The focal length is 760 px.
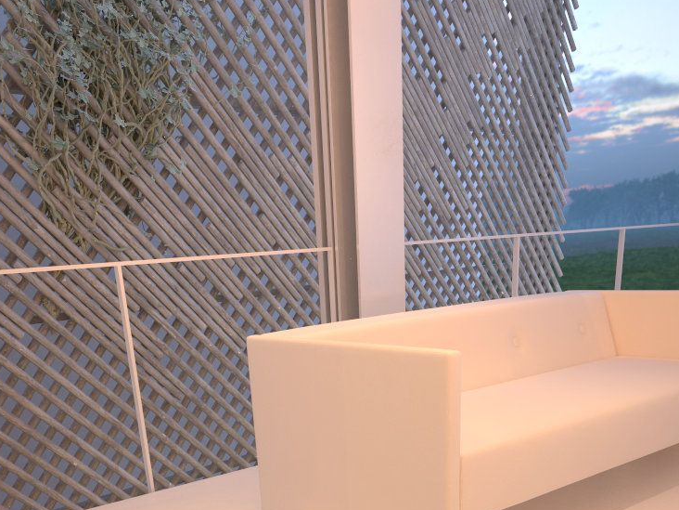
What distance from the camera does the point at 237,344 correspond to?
3.68 meters

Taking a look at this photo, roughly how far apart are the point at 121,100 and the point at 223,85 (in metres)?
0.60

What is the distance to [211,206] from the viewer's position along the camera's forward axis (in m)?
3.61

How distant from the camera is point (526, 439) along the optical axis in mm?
1175

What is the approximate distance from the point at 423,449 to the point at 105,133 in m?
2.51

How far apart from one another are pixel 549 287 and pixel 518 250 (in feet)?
11.0

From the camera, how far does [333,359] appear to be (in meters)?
1.24

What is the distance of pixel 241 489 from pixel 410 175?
10.3 feet

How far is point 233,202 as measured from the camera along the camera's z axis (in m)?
3.69

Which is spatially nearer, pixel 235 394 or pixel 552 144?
pixel 235 394

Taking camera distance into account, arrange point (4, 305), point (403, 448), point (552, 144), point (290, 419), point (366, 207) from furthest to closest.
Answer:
1. point (552, 144)
2. point (4, 305)
3. point (366, 207)
4. point (290, 419)
5. point (403, 448)

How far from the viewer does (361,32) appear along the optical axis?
1967 mm

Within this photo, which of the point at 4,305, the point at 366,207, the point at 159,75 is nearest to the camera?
the point at 366,207

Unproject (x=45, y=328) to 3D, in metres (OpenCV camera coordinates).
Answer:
(-1.14, 0.26, 3.06)

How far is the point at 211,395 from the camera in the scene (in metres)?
3.54

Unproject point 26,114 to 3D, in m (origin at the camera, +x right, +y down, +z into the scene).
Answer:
(-1.10, -0.45, 3.04)

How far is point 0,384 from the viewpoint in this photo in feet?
9.30

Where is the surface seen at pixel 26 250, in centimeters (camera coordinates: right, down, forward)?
(-169, -2, 441)

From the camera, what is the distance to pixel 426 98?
470 centimetres

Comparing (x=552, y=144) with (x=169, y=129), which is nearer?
(x=169, y=129)

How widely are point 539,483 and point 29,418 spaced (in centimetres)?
379

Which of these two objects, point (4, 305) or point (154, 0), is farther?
point (154, 0)

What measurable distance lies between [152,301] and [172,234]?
288 mm
